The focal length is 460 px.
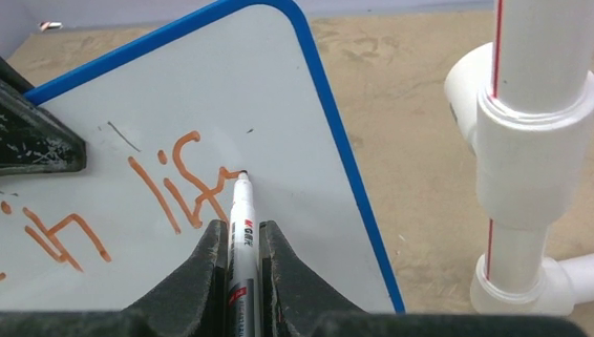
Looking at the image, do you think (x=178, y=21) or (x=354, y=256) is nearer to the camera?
(x=178, y=21)

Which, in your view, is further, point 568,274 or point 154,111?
point 568,274

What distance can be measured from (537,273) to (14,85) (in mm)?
254

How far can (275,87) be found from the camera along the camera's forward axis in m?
0.189

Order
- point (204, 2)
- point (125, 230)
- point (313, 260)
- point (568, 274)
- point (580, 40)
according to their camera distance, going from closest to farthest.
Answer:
1. point (580, 40)
2. point (125, 230)
3. point (313, 260)
4. point (568, 274)
5. point (204, 2)

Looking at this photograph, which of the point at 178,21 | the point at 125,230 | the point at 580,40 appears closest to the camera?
the point at 580,40

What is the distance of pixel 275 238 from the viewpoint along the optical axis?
0.137m

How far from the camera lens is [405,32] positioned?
483 millimetres

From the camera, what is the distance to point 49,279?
213mm

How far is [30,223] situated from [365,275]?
0.550 feet

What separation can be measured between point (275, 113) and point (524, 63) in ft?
0.310

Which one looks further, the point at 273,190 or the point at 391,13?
the point at 391,13

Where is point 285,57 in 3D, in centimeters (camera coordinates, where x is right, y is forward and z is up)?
(-0.5, 18.4, 4.4)

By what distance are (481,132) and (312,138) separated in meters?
0.068

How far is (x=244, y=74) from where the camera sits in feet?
0.604

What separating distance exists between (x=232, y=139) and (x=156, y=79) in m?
0.040

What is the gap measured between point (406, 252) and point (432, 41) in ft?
0.766

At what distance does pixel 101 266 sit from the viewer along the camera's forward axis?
0.708ft

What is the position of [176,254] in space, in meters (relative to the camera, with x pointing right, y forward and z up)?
(-0.060, 0.220, -0.043)

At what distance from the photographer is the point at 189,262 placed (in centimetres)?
12.0

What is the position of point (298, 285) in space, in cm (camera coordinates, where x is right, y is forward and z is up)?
(0.0, 10.7, -2.7)

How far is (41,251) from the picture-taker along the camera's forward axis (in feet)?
0.675

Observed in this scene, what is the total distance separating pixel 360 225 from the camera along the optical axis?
227 mm
